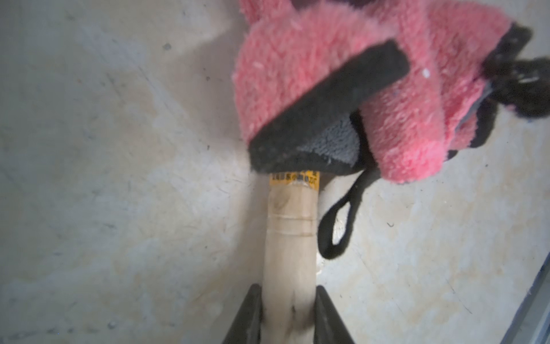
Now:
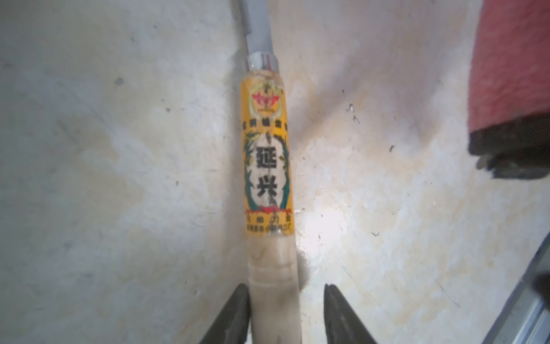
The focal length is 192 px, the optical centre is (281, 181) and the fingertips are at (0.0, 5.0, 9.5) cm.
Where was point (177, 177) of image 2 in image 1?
[209, 141]
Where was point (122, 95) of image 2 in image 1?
[168, 59]
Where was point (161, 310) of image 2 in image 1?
[178, 274]
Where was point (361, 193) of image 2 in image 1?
[378, 182]
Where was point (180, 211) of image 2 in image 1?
[207, 175]
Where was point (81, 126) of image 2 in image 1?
[127, 81]
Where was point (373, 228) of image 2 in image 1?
[389, 218]
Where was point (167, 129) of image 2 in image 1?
[205, 96]
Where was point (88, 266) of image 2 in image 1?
[113, 216]
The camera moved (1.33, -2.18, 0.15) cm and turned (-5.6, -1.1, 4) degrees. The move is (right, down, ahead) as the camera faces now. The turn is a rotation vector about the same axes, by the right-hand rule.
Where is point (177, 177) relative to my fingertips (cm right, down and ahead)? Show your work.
In image 1: (209, 141)
Lens distortion: small
Corrected for the turn = (209, 141) rotated by (5.6, 1.1, -4) degrees = (208, 126)
Parallax in y = 126 - 177 = -51 px
Pixels from centre = 126 - 181 = -55 px
Depth = (focal length * move down - pixels from centre * move ahead) / parallax = (192 * (-2.18) - (-55) * 0.15) / (-51) = (-418.56 - (-8.25)) / (-51) = -410.31 / (-51) = 8.0 cm
Right of the camera = (x - centre x) * depth / focal length = (177 - 281) * 8.0 / 192 = -4.3 cm
Down from the camera = (y - centre y) * depth / focal length = (177 - 181) * 8.0 / 192 = -0.2 cm
Offset = (right, down, depth) - fingertips = (-4.3, -0.2, 8.0) - (0.0, 5.0, 9.5) = (-4.3, -5.2, -1.5) cm
Is that point where the fingertips would close? no
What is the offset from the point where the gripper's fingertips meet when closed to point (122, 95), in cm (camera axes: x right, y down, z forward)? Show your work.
In image 1: (168, 59)
Lens distortion: small
Corrected for the turn = (168, 59) rotated by (5.6, 1.1, -4) degrees = (156, 41)
Parallax in y = 41 - 95 = -54 px
Pixels from centre = 41 - 181 = -140 px
Depth = (focal length * move down - pixels from centre * move ahead) / parallax = (192 * (-2.18) - (-140) * 0.15) / (-54) = (-418.56 - (-21)) / (-54) = -397.56 / (-54) = 7.4 cm
Right of the camera ~ -6.1 cm
Down from the camera ~ -3.1 cm
Offset = (right, down, depth) - fingertips = (-6.1, -3.1, 7.4) - (0.0, 5.0, 9.5) = (-6.1, -8.1, -2.1) cm
Is that point where the fingertips would close? no
